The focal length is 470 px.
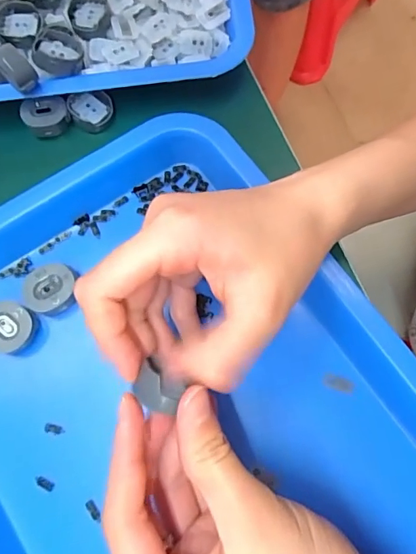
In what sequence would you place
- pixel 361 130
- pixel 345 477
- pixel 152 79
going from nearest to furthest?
pixel 345 477, pixel 152 79, pixel 361 130

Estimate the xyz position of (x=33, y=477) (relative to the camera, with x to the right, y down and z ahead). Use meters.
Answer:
(-0.086, 0.097, 0.258)

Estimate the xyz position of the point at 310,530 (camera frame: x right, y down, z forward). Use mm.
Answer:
(37, 87, 179)

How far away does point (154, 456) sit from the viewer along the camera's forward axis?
0.207 metres

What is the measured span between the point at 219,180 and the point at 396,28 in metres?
1.178

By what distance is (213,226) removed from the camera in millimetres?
188

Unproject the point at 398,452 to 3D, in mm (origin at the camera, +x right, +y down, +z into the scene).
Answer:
(99, 88, 253)

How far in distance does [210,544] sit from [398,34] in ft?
4.315

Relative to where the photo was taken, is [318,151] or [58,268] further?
[318,151]

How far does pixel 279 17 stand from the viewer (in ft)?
2.319

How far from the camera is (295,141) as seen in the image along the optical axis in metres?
1.111

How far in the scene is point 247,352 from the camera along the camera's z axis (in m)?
0.191

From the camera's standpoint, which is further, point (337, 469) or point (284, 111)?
point (284, 111)

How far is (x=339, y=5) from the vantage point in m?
0.964

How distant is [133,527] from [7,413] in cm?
11.9

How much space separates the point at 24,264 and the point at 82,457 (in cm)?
10.9

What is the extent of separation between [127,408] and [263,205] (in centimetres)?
9.8

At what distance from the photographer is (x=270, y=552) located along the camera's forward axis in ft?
0.569

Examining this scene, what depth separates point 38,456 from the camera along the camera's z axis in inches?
10.22

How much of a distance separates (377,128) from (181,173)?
91.5cm

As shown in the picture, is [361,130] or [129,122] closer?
[129,122]

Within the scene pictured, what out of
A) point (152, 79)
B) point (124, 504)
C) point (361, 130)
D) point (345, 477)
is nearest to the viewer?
point (124, 504)

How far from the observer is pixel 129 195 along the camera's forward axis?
0.946 ft
